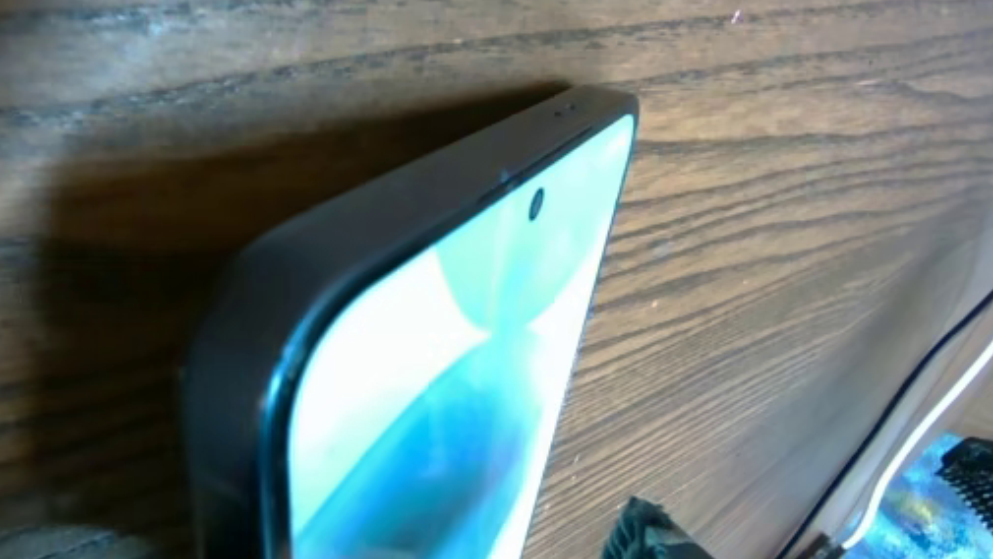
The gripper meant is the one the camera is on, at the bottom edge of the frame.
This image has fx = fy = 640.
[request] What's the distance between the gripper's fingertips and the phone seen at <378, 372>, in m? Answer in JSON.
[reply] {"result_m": 0.044}
